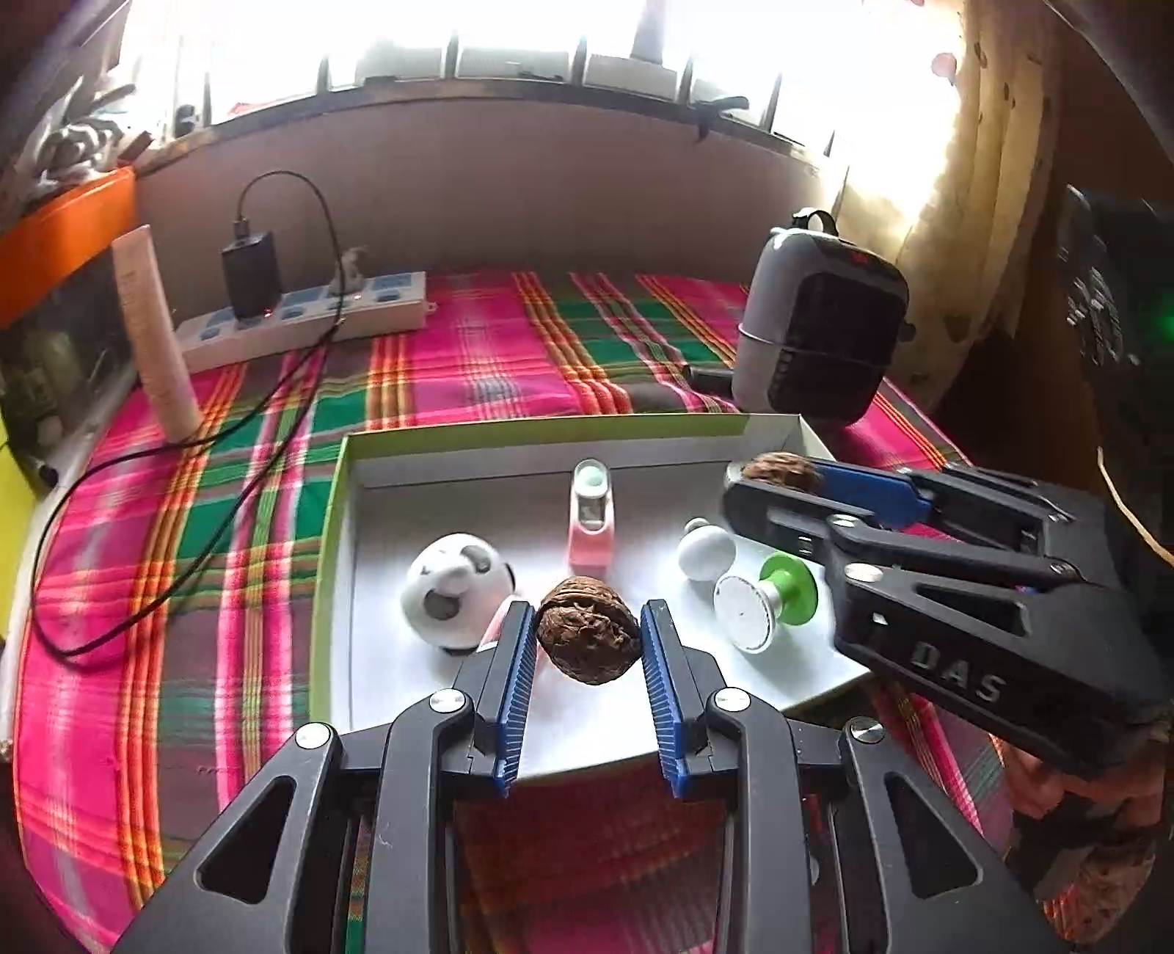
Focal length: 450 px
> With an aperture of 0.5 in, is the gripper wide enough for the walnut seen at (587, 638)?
No
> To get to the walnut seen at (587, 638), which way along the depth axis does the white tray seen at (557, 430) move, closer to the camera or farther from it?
Closer
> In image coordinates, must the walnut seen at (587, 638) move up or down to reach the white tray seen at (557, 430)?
Up
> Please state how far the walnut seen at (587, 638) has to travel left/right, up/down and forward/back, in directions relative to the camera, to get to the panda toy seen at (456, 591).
Left by 1.8 in; up by 0.1 in; forward by 1.8 in
